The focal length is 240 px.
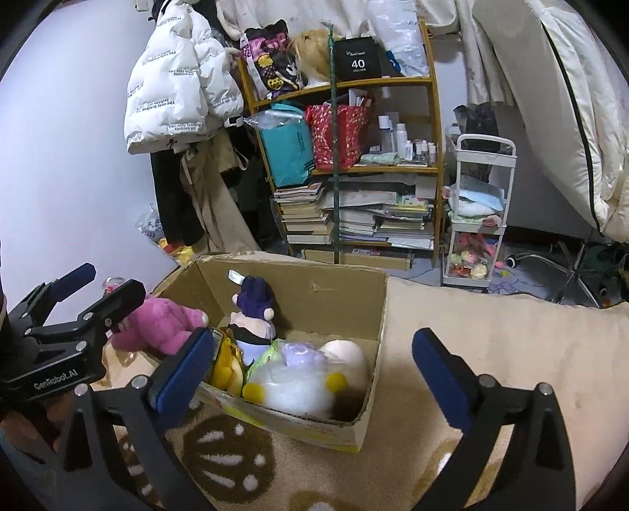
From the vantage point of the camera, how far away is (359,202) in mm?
921

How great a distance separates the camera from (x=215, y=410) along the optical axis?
0.746ft

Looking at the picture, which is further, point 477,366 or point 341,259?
point 341,259

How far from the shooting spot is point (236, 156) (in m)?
0.958

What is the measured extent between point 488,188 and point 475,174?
0.327ft

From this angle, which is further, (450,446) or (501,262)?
(501,262)

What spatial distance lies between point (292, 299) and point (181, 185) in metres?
0.874

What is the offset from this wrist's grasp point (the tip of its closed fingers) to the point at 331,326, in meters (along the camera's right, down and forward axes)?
(0.020, 0.040, 0.149)

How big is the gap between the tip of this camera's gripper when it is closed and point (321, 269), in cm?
11.3

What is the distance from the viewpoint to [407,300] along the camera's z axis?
1.063 feet

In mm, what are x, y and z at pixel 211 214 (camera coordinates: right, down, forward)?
(-462, -214, 1019)

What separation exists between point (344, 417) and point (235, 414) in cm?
12.5

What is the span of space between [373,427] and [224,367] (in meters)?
0.162

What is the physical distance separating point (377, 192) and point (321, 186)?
224 mm

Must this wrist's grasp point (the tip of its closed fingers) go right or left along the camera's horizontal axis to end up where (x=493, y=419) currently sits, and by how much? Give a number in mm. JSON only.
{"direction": "right", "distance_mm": 52}

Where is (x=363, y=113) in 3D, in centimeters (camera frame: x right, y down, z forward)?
(18.0, -52.9, 74.0)

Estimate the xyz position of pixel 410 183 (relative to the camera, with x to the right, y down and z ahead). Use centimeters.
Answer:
(37.5, -30.1, 85.6)

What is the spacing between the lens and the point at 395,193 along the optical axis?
888 millimetres

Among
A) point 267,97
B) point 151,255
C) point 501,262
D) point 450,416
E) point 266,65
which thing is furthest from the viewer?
point 151,255

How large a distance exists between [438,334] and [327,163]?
29.18 inches

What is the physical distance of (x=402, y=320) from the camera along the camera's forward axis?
0.975 ft

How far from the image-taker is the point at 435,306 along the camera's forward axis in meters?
0.303

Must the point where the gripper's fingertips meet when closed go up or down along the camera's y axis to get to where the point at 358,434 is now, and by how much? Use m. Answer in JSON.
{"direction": "down", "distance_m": 0.082}

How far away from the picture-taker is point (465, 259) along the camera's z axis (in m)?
0.797

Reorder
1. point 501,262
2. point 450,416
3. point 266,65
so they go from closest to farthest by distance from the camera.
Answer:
point 450,416 < point 266,65 < point 501,262

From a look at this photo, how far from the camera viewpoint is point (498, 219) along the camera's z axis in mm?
567

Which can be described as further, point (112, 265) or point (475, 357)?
point (112, 265)
